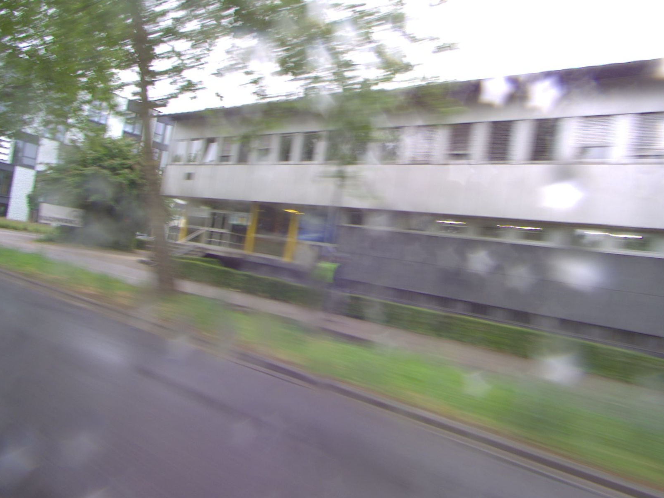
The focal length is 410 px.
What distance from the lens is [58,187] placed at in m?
29.3

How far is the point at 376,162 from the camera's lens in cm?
748

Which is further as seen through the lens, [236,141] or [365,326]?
[365,326]

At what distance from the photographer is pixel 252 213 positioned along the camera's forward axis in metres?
23.0

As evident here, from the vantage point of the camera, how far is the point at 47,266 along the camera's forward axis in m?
11.5

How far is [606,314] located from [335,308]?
877cm

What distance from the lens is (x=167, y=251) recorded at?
29.2 feet

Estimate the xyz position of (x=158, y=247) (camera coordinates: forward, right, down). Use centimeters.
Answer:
(875, -360, -3)

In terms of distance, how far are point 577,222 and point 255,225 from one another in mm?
15575

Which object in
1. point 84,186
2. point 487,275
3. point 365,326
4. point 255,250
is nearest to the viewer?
point 365,326

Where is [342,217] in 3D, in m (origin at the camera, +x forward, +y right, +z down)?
(18.89, 0.53, -1.37)

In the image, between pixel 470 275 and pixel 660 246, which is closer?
pixel 660 246

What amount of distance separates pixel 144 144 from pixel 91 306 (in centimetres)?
319

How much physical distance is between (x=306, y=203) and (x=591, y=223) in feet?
38.6

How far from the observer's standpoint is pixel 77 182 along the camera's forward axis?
28.7 m

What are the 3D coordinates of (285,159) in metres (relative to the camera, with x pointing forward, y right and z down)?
(23.46, -2.59, -4.87)

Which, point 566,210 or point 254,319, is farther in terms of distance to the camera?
point 566,210

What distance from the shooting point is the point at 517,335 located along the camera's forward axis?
941 centimetres

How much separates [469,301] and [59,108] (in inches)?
914

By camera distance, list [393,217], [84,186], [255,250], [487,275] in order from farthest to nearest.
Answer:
1. [84,186]
2. [255,250]
3. [393,217]
4. [487,275]

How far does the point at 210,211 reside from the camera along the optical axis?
24.9 meters

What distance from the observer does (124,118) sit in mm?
11162

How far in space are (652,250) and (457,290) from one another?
622cm
